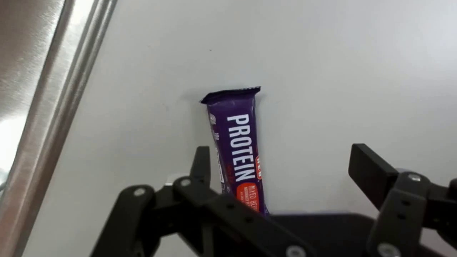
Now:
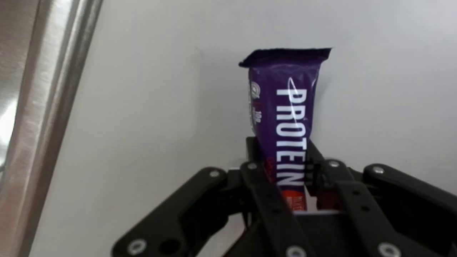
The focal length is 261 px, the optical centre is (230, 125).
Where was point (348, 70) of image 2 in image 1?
[280, 125]
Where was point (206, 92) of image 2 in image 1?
[170, 137]
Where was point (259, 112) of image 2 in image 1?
moved
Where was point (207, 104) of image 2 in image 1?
[171, 146]
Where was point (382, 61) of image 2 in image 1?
[306, 119]
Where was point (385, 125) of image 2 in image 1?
[312, 166]
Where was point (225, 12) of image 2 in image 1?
[184, 80]
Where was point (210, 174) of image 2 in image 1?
on the gripper
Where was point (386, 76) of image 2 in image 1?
[310, 129]
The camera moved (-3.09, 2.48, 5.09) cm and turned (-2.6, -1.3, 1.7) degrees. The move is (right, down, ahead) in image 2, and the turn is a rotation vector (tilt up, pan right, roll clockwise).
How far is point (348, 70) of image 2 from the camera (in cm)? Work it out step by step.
In image 1: (280, 125)
Lens distortion: small
Without the rotation = (280, 125) rotated by (2.6, 1.3, -1.7) degrees = (286, 112)
Disparity in x = 286 − 348 = -62 px
Pixels from centre = 286 − 230 = 56 px
Depth = (focal length × move right − pixels from centre × move ahead) ÷ disparity = (261 × (-3.09) − 56 × 5.09) ÷ (-62) = (-806.49 − 285.04) ÷ (-62) = -1091.53 ÷ (-62) = 17.6 cm
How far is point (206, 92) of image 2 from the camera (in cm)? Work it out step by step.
In image 1: (170, 137)
Lens distortion: small
Without the rotation = (170, 137) rotated by (2.6, 1.3, -1.7) degrees = (176, 127)
Disparity in y = 127 − 92 = 35 px
Pixels from centre = 127 − 125 = 2 px
Depth = (focal length × move down − pixels from centre × move ahead) ÷ disparity = (261 × 2.48 − 2 × 5.09) ÷ 35 = (647.28 − 10.18) ÷ 35 = 637.1 ÷ 35 = 18.2 cm
